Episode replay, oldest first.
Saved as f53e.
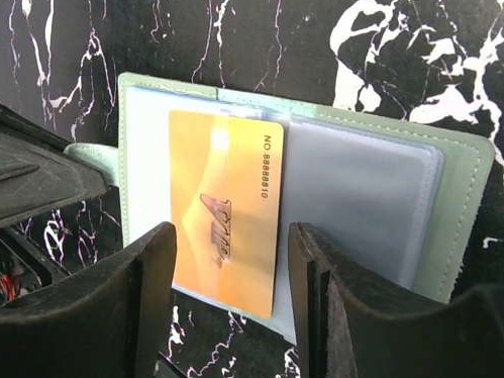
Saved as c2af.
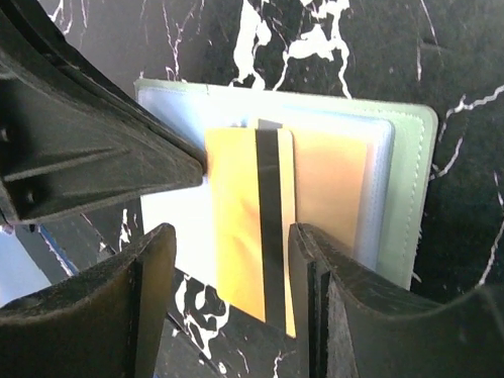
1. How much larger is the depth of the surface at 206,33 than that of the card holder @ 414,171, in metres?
about 0.053m
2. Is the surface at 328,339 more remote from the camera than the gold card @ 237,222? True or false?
false
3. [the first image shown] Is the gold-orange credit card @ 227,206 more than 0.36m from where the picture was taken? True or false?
false
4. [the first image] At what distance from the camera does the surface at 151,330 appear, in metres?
about 0.107m
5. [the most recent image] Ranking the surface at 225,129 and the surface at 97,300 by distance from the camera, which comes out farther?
the surface at 225,129
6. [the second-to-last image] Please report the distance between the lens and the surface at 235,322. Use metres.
about 0.200m
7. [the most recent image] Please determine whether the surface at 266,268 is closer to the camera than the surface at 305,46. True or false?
false
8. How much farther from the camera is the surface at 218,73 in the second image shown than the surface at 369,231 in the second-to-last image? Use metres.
0.041m
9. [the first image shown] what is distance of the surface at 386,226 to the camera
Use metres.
about 0.132m
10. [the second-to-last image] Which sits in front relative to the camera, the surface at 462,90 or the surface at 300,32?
the surface at 462,90
